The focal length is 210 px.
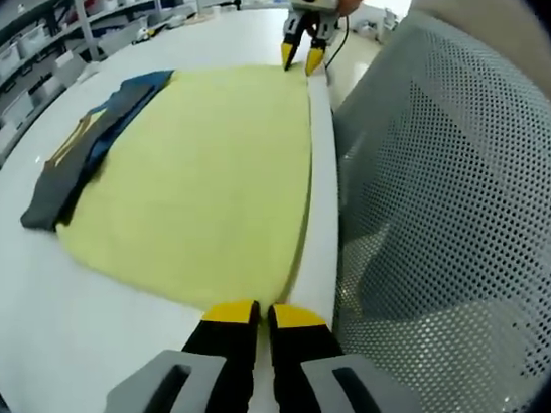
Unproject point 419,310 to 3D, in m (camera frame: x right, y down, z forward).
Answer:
(0.075, 0.053, 0.082)

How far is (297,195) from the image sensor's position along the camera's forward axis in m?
0.169

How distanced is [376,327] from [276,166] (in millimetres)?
148

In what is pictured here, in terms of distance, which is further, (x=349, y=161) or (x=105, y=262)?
(x=349, y=161)

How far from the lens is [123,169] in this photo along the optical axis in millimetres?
190

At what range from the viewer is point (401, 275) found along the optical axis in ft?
0.339

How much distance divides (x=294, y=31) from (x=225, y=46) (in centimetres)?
25.1

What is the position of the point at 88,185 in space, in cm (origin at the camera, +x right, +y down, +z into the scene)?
(-21.9, -2.5, 17.9)

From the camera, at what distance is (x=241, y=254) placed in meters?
0.143

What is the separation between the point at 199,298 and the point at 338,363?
0.329 ft

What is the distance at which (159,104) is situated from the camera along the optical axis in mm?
264

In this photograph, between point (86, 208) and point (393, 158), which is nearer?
point (393, 158)

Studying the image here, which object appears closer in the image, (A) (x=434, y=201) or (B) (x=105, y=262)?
(A) (x=434, y=201)

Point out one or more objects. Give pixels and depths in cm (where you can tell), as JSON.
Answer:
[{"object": "large yellow cloth", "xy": [200, 168], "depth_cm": 18.5}, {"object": "white table", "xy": [59, 309]}]

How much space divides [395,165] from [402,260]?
67mm

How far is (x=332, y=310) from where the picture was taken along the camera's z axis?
0.407ft

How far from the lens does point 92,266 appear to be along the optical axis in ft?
0.428

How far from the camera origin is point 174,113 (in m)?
0.243
